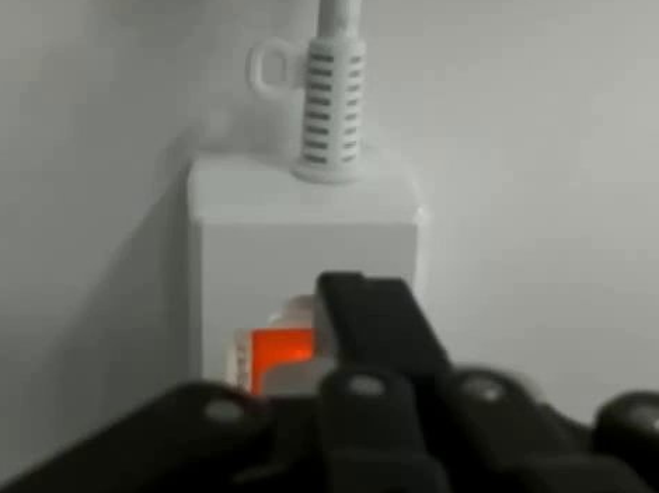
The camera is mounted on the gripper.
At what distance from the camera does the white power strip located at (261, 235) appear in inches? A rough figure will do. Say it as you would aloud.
eight inches
